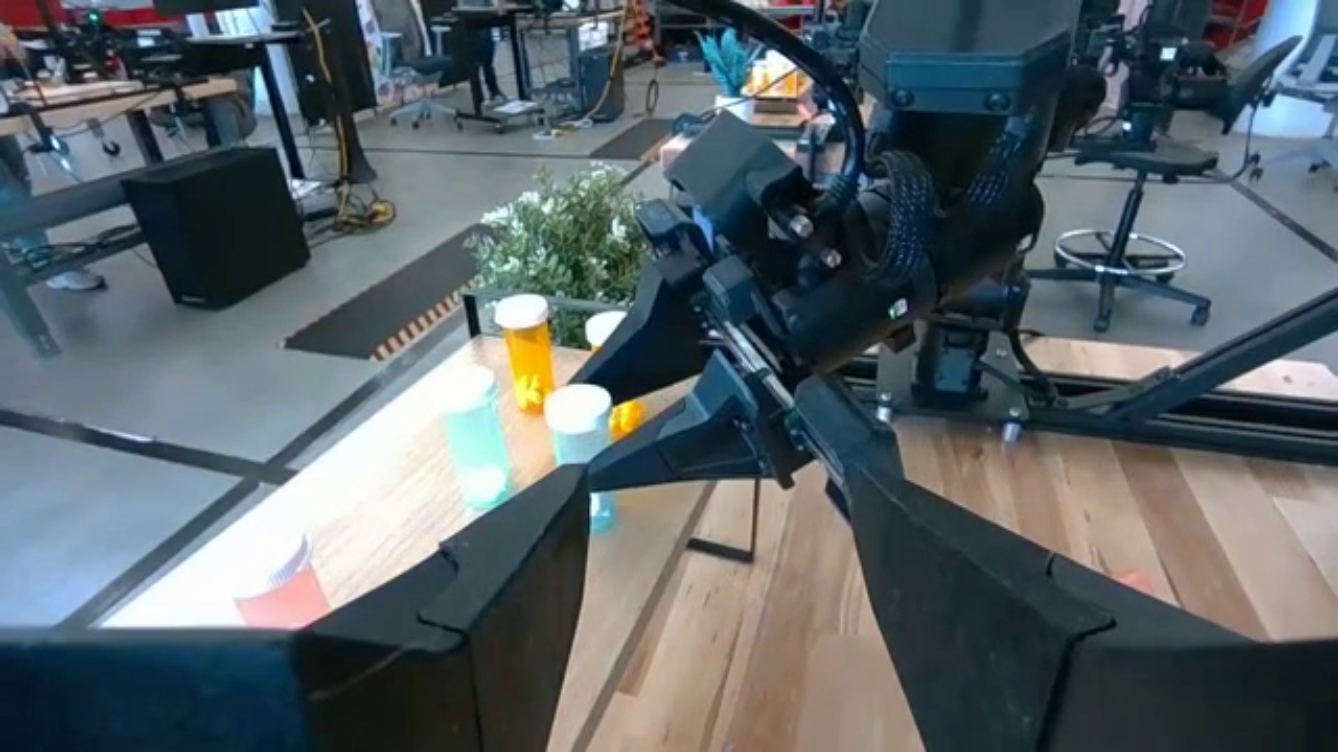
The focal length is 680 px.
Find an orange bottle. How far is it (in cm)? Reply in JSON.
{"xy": [523, 351], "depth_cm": 35.9}
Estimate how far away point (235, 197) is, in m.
2.89
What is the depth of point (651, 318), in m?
0.28
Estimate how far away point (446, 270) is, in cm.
322.9
